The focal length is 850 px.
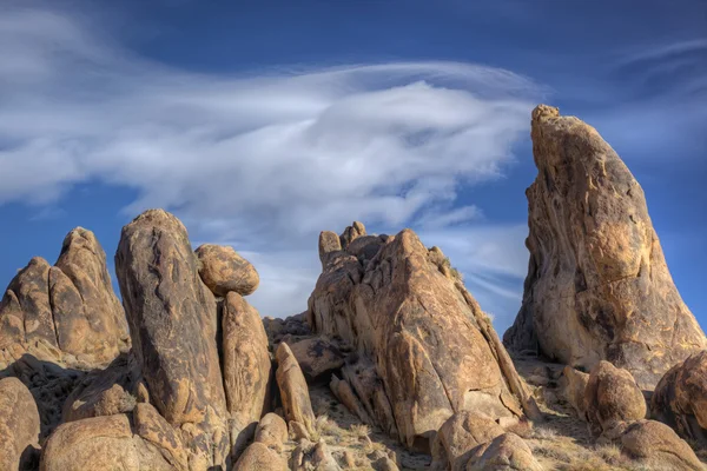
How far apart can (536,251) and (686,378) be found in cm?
1522

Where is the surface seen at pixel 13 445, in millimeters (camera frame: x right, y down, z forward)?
(-10221, 6324, 25672)

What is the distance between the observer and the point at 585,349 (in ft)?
122

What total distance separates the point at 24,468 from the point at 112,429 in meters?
3.21

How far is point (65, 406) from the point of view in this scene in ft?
97.9

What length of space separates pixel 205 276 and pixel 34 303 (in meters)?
13.5

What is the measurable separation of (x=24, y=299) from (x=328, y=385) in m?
16.8

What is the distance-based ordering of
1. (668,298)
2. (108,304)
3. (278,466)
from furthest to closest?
1. (108,304)
2. (668,298)
3. (278,466)

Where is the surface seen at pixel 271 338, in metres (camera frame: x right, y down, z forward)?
(-3.76, 4.73, 39.19)

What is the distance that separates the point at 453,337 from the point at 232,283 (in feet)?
28.0

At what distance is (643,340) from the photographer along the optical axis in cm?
3500

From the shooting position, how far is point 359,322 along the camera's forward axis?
35.2m

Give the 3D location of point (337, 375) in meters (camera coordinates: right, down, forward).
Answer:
(-0.64, 5.62, 34.38)

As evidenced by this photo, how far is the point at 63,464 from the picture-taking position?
23.6 m

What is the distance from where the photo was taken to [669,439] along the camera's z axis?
84.1 feet

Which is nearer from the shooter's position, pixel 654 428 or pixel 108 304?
pixel 654 428

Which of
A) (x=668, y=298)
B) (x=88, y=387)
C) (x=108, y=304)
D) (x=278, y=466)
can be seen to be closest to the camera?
(x=278, y=466)

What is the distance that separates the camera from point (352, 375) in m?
33.2

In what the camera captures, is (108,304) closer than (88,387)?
No

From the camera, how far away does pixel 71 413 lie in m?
28.2

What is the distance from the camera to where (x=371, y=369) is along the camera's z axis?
1294 inches

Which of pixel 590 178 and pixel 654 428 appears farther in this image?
pixel 590 178

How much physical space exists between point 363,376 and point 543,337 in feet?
37.1
